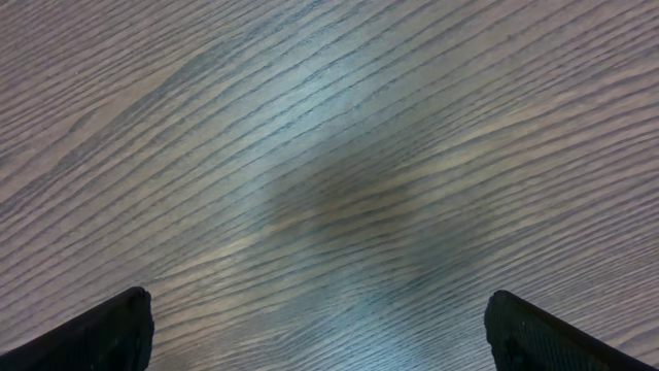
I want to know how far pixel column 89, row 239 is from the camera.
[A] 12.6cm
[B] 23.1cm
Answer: B
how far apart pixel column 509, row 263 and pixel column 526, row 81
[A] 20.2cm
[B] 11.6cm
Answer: B
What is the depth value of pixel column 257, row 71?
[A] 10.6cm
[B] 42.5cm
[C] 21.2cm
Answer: C
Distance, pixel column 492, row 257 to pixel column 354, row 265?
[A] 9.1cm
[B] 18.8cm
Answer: A
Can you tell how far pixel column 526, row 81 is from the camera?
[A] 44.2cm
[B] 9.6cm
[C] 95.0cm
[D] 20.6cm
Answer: D
